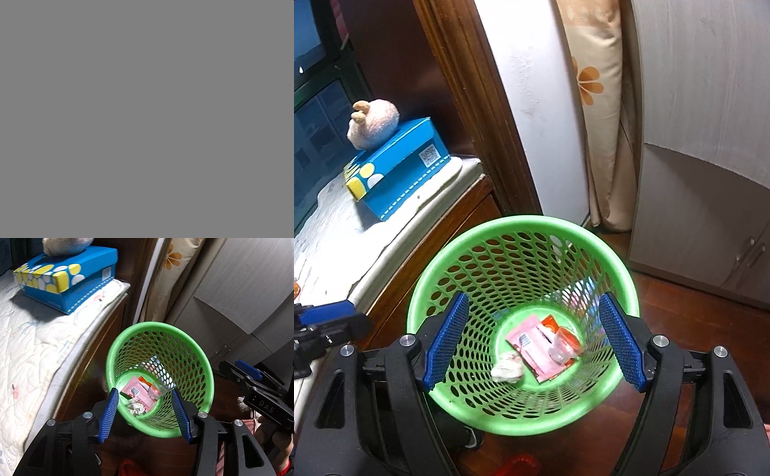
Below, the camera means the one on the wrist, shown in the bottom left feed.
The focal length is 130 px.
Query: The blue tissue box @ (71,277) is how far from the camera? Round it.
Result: It's about 6 inches away.
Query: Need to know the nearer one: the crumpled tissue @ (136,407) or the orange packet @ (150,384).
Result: I'd say the crumpled tissue.
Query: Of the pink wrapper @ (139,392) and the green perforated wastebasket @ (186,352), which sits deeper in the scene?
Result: My answer is the pink wrapper.
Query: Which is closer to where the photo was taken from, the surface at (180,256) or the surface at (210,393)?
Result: The surface at (210,393) is nearer the lens.
